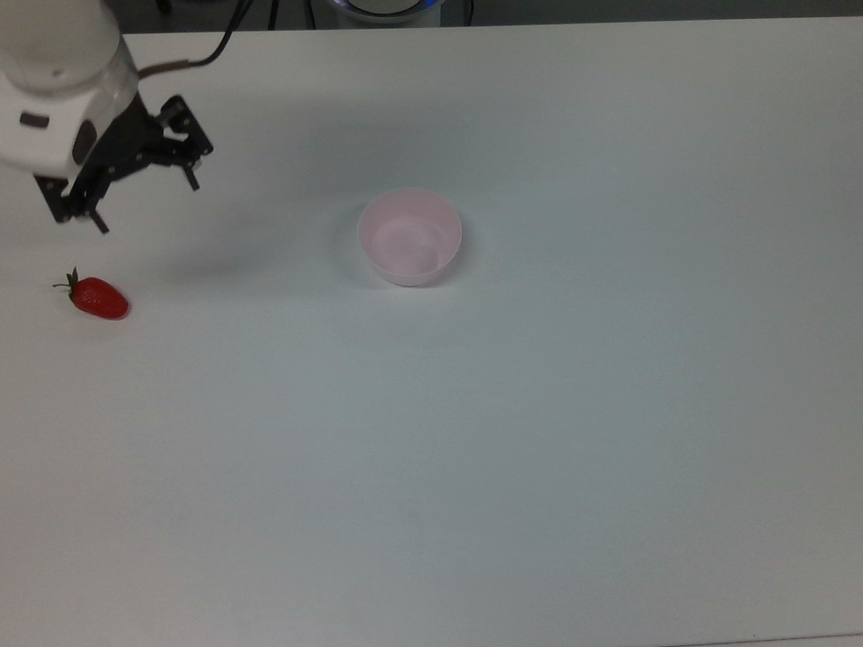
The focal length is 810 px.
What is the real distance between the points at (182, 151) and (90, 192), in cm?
9.1
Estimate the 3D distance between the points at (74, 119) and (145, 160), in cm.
12.9
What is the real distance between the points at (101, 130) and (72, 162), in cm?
3.9
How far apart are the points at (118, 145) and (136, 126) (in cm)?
2.1
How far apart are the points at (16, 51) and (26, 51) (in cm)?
0.8
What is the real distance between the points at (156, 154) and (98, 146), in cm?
7.6
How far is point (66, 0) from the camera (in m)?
0.514
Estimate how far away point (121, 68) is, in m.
0.594
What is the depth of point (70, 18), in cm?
52.4
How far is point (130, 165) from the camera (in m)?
0.711
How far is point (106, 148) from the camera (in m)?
0.643
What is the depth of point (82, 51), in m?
0.554
